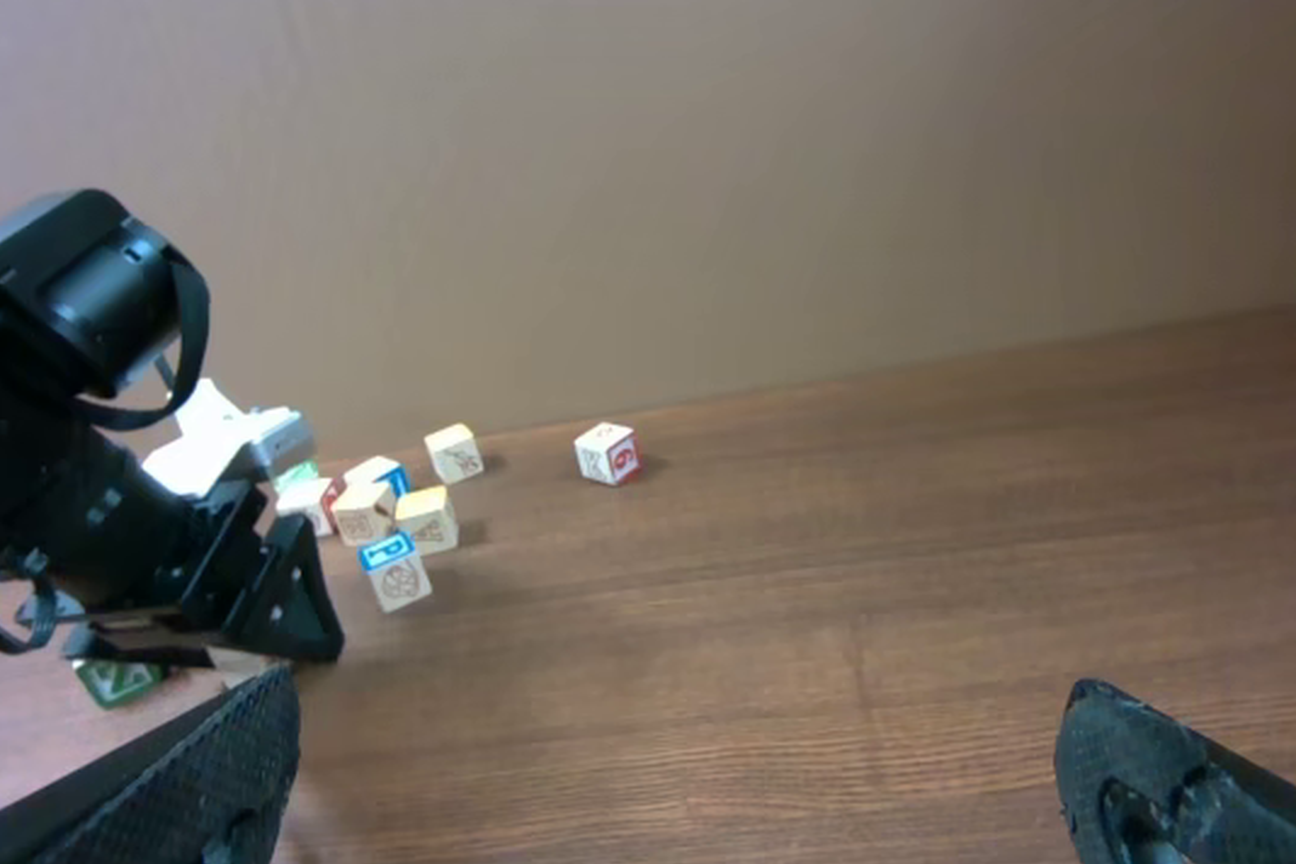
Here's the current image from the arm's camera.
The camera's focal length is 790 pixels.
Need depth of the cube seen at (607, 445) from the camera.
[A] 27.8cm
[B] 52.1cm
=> [B] 52.1cm
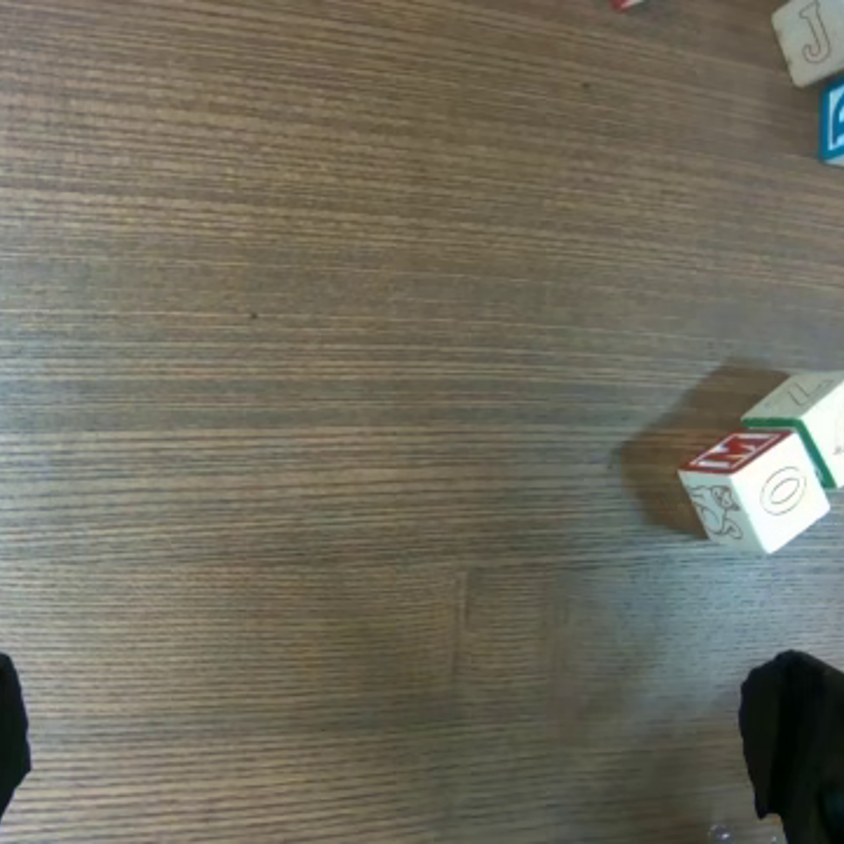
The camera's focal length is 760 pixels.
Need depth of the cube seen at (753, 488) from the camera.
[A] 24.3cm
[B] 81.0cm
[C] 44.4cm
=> [A] 24.3cm
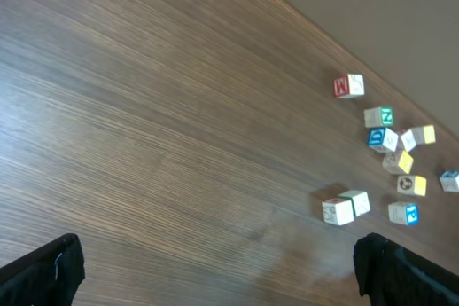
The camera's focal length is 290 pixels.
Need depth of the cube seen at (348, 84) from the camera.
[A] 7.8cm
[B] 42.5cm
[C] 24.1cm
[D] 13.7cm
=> [B] 42.5cm
